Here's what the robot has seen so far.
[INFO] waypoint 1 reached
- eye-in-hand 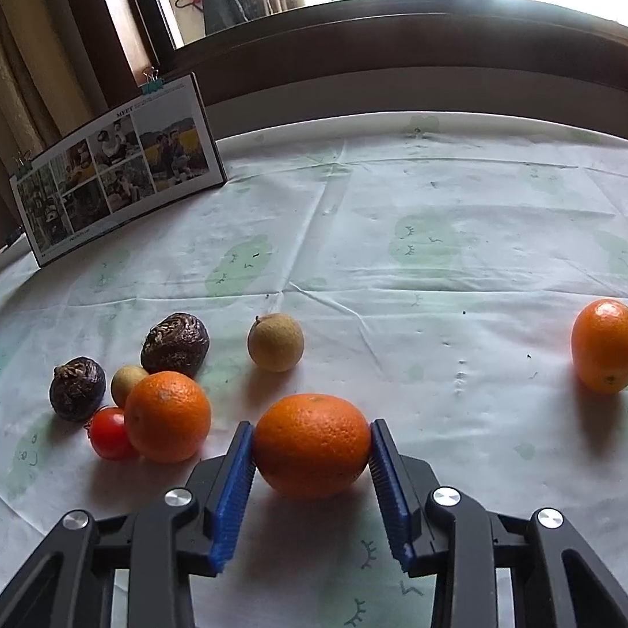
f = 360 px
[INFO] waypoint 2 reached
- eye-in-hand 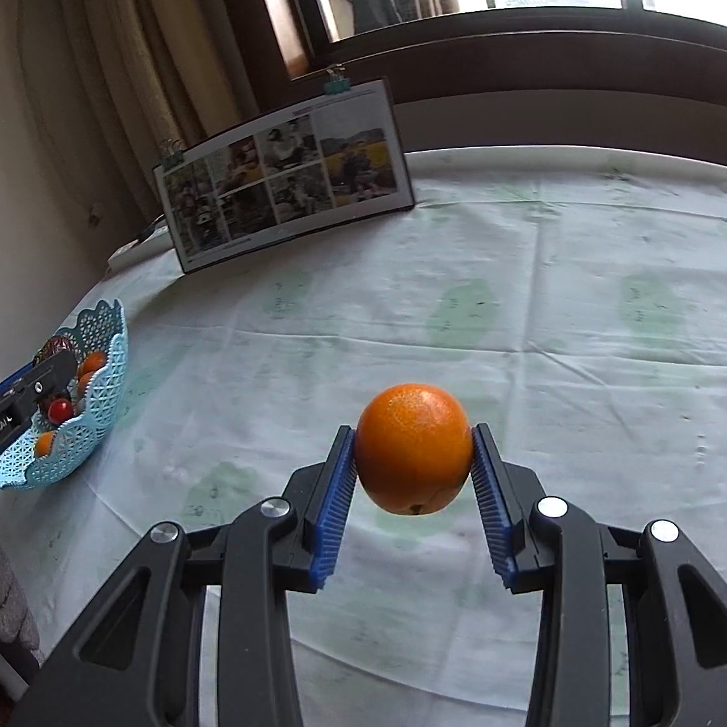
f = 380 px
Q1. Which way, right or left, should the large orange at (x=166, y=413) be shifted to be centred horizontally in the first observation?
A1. right

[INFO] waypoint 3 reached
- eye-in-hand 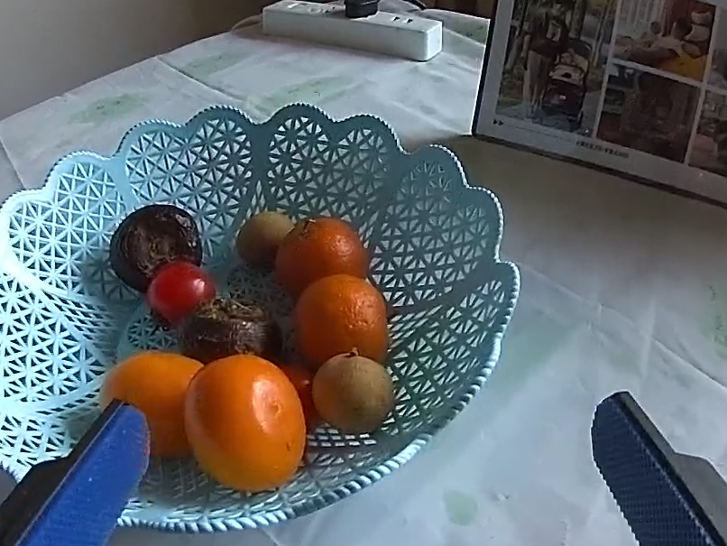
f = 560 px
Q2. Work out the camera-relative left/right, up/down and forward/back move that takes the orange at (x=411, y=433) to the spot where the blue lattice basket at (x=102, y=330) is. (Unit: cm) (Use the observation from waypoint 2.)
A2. left 31.7, up 3.4, forward 19.1

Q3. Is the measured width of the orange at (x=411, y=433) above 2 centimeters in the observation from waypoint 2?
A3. yes

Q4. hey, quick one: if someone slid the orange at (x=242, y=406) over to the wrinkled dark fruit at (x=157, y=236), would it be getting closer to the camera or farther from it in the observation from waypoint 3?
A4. farther

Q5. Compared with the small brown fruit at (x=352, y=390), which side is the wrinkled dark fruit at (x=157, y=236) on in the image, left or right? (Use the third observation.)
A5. left

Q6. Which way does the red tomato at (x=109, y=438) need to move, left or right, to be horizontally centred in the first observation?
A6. right

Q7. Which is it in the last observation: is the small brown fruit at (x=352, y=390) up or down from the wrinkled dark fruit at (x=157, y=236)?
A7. down

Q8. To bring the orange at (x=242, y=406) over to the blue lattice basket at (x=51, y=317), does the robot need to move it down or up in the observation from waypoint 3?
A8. up

